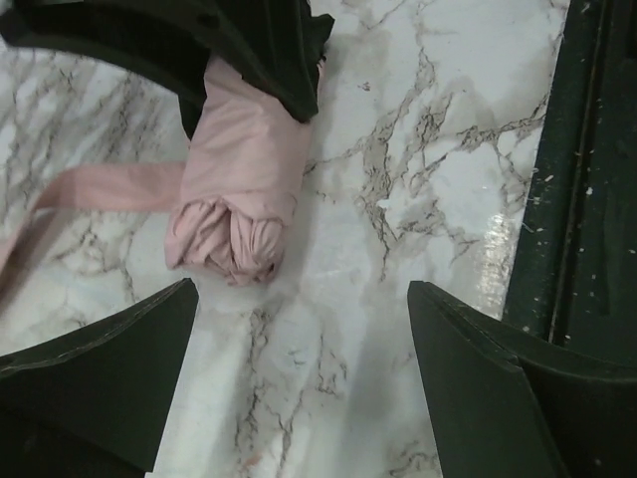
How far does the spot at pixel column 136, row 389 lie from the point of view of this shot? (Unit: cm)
9.9
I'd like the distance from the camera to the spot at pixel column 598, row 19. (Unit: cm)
24.8
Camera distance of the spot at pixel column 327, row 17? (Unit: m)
0.243
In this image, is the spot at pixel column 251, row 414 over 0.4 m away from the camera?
No
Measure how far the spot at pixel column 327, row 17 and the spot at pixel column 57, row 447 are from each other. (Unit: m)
0.255
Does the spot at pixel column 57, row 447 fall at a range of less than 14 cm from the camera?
Yes
